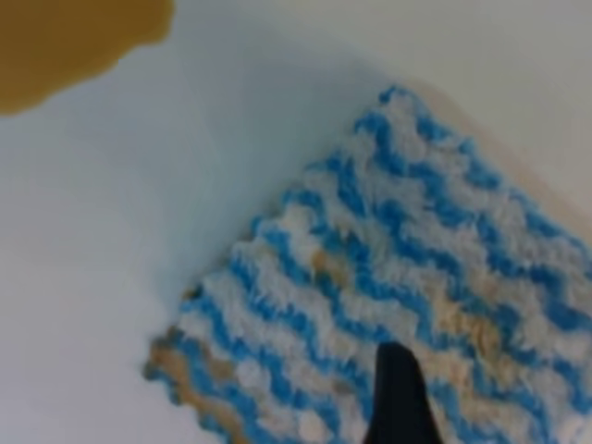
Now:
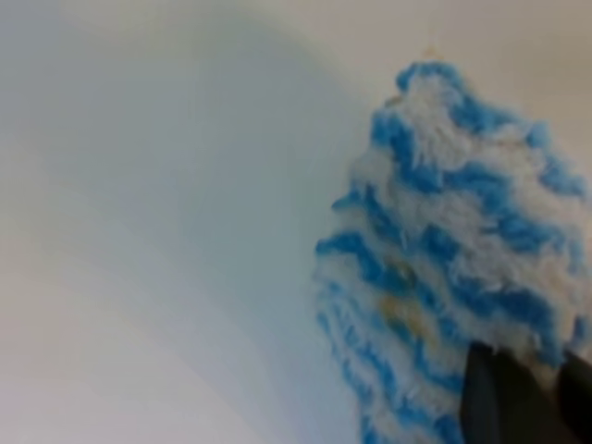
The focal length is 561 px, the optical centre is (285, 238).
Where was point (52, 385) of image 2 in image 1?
out of view
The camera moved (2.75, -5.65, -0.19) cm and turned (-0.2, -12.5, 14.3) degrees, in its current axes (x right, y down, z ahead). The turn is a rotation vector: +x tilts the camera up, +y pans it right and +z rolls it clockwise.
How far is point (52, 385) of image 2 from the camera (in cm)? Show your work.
Same point in image 1: out of view, so can't triangulate
Depth ~ 24.1 cm
